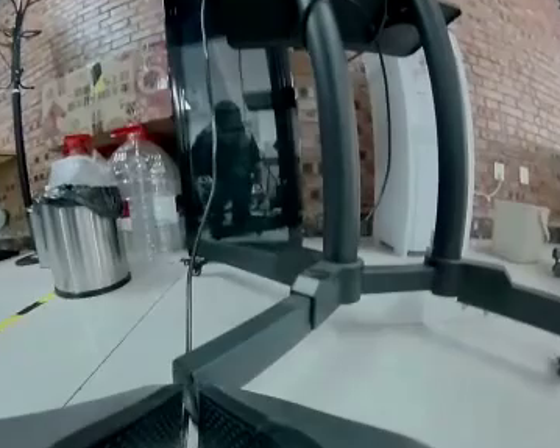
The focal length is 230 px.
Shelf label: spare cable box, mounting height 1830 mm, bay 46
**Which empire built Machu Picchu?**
The Inca Empire built Machu Picchu.

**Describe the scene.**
A low view of an indoor room shows a black metal stand with thick tubular legs in front of a dark, reflective glass panel. To the left are a shiny metal trash can with a black liner, large clear plastic bottles with red caps and some cardboard boxes. Brick walls rise behind a pale floor.

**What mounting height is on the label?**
The mounting height is 1830 mm.

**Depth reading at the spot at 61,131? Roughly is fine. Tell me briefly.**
Around 654 mm.

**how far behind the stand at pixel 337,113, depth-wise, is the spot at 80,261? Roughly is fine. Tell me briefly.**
Depth difference is 111 mm.

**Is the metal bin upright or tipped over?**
Upright

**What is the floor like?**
The floor is pale, smooth and a little shiny.

